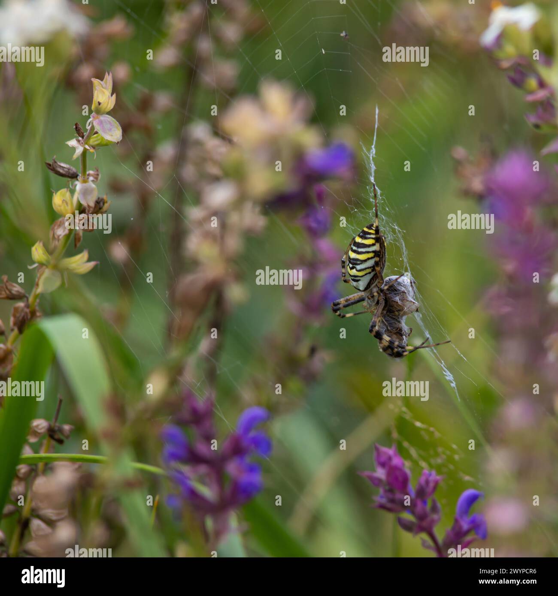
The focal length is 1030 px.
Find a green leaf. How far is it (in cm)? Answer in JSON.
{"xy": [92, 405], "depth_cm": 14.9}
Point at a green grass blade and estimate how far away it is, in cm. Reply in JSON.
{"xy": [271, 531], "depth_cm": 17.1}
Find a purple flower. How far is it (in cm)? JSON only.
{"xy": [213, 464], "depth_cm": 15.4}
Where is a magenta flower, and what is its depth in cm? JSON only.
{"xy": [422, 503], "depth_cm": 15.2}
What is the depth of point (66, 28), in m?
0.193
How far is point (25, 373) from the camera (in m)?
0.149
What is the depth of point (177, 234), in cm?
20.8
